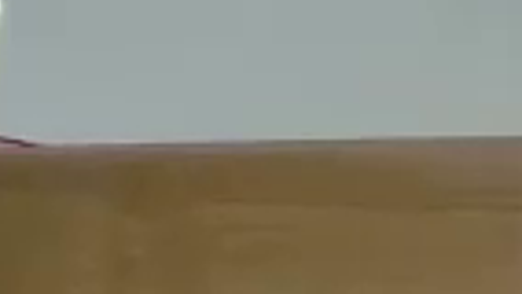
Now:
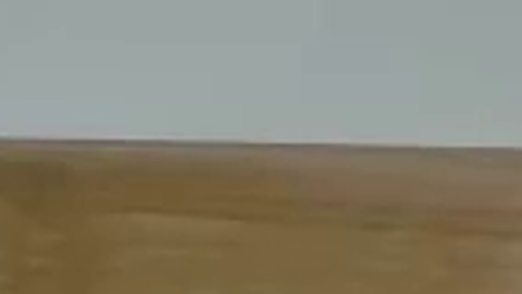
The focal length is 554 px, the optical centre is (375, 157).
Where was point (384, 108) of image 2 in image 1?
[421, 100]
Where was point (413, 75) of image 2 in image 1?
[448, 68]
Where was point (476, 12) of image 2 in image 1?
[505, 5]
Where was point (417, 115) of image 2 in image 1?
[453, 106]
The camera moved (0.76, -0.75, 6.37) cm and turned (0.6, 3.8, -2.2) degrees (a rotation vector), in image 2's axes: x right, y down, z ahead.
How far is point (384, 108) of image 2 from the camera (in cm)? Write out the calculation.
In image 1: (421, 100)
Lens distortion: small
Without the rotation = (421, 100) rotated by (-0.6, -3.8, 2.2) degrees = (386, 107)
Parallax in x = 386 - 384 = 2 px, too small to triangulate
Estimated depth ~ 106.2 cm
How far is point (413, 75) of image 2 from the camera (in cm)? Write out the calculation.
In image 1: (448, 68)
Lens distortion: small
Without the rotation = (448, 68) rotated by (-0.6, -3.8, 2.2) degrees = (414, 77)
Parallax in y = 77 - 75 = 2 px, too small to triangulate
Estimated depth ~ 107.8 cm
